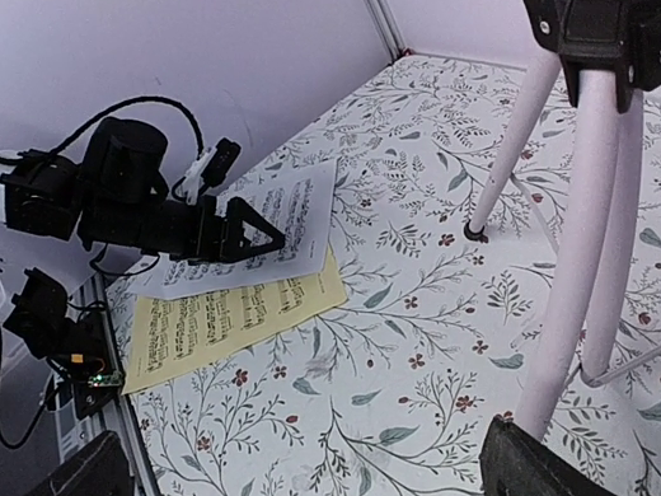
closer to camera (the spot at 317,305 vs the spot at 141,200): the spot at 141,200
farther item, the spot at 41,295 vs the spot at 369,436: the spot at 41,295
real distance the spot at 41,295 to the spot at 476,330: 48.3 cm
